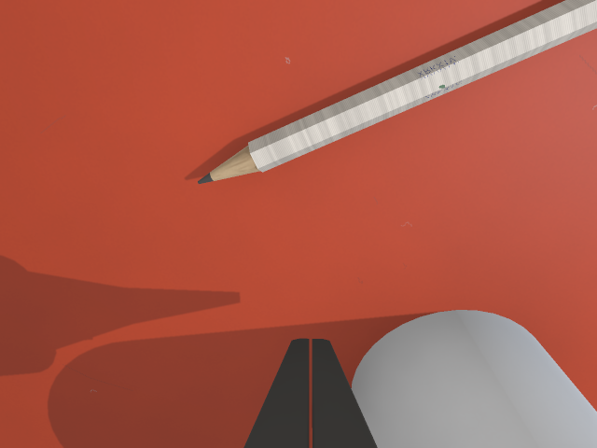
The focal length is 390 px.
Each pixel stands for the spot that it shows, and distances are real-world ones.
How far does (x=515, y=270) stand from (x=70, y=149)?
14.1cm

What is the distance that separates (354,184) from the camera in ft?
0.38

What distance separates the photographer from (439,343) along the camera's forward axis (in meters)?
0.12

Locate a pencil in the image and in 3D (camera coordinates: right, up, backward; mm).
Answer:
(413, 88), at (29, 34, -97)

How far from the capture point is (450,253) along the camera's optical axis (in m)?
0.12

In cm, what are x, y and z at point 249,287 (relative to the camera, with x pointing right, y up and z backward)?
(-1.6, -2.1, -13.0)

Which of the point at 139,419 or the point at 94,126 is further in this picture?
the point at 139,419

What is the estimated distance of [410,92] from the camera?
97mm

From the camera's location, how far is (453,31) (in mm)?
100

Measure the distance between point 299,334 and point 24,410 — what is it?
114 millimetres

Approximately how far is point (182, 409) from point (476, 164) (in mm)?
137

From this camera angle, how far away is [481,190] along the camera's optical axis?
116 mm

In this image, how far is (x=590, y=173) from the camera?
4.49 inches

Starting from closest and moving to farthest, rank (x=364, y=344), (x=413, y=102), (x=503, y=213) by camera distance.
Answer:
1. (x=413, y=102)
2. (x=503, y=213)
3. (x=364, y=344)

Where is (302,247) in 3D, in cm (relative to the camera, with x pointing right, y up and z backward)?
(0.1, -0.8, -12.4)

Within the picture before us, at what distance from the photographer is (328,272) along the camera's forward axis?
0.419 ft

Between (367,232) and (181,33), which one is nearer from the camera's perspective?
(181,33)

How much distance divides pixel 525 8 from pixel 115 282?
0.466 ft
